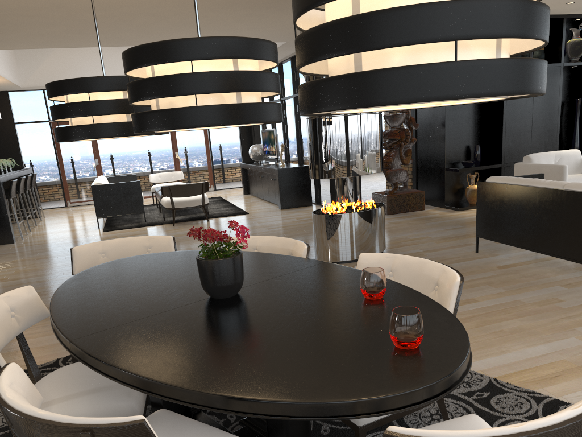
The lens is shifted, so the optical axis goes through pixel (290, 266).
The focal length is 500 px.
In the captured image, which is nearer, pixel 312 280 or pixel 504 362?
pixel 312 280

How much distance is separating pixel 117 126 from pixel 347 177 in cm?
328

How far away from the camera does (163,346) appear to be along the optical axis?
157cm

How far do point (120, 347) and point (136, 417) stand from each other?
51 centimetres

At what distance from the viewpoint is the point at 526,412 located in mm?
2376

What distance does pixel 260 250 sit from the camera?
2.92m

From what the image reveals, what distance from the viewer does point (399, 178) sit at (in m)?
7.81

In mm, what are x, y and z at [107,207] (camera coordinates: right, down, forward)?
(-3172, -1011, 8655)

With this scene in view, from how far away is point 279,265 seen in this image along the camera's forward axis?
2.40 m

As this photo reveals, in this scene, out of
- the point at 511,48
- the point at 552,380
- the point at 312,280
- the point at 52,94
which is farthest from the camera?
the point at 552,380

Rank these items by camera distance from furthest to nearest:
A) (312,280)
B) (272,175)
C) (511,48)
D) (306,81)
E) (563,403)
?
(272,175) > (306,81) > (563,403) > (312,280) > (511,48)

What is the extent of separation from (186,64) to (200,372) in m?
0.96

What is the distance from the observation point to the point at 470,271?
4.66 metres

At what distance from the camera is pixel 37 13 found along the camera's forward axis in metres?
5.13

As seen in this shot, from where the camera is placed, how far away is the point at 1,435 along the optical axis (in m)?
2.54

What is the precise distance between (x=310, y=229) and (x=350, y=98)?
623 centimetres

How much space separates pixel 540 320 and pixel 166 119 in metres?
2.93

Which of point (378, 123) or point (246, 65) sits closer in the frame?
point (246, 65)

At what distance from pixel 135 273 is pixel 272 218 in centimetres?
599

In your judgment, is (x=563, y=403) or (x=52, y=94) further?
(x=563, y=403)

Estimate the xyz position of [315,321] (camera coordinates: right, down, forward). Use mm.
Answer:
(82, 183, 1666)

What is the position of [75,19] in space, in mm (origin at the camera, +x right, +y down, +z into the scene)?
(-2356, -2701, 5479)

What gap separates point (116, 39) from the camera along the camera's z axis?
22.1 feet
